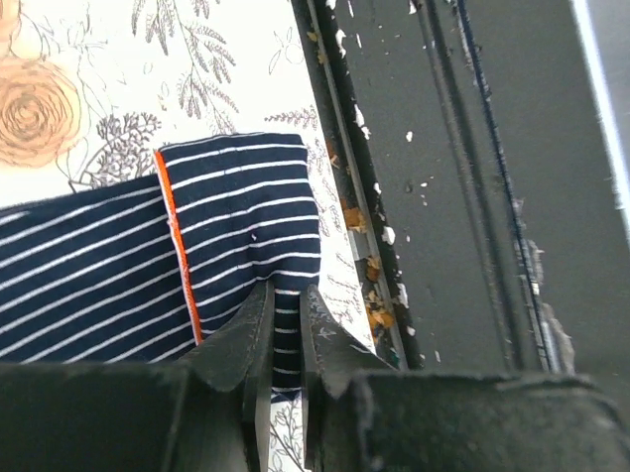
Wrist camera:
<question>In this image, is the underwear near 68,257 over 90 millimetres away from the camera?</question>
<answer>yes</answer>
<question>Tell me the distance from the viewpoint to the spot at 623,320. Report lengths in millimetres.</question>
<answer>206 millimetres</answer>
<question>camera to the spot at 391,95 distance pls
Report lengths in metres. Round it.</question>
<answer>0.18 metres</answer>
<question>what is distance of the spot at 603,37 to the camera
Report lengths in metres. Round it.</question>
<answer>0.21 metres</answer>
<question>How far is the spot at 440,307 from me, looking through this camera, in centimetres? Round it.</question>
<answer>18 centimetres</answer>
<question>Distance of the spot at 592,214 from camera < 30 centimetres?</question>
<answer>yes</answer>
